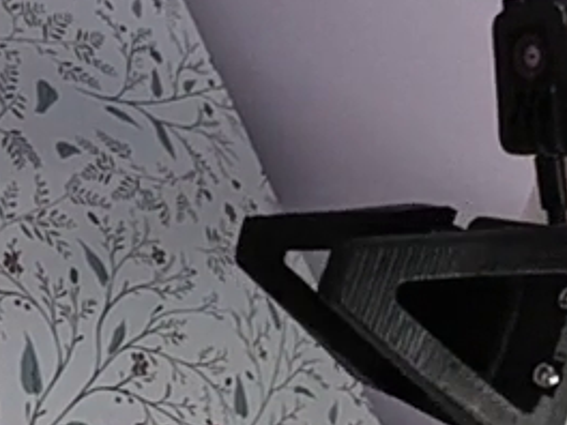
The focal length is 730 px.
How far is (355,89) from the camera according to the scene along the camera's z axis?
2.354ft

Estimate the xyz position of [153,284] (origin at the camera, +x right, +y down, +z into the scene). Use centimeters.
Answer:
(-8.6, 4.8, 48.1)

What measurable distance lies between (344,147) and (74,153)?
1.100 feet

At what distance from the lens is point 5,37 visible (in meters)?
0.442

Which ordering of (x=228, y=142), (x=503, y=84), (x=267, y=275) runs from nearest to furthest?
(x=267, y=275)
(x=503, y=84)
(x=228, y=142)

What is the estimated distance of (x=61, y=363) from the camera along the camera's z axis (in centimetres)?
37.8

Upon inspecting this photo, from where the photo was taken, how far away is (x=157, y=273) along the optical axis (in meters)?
0.491

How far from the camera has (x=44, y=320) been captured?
0.380 metres

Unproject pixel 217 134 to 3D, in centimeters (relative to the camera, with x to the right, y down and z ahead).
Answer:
(-5.9, -7.1, 65.5)

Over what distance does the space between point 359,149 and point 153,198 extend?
0.272 meters

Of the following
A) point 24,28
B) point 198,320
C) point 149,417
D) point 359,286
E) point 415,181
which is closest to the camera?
point 359,286

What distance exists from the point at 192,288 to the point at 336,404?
0.670ft

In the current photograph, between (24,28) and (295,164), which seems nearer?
(24,28)

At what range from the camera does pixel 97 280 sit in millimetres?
434

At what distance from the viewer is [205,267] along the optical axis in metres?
0.546

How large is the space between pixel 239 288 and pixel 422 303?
396 mm

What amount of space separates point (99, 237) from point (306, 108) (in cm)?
33.9

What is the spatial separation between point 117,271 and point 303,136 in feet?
1.107

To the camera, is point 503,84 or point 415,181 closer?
point 503,84

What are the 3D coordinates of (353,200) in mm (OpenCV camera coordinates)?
(70, -12, 737)

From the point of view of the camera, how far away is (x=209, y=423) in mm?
471

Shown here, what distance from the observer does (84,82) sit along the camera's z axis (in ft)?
1.654

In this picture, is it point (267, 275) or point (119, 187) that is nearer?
point (267, 275)
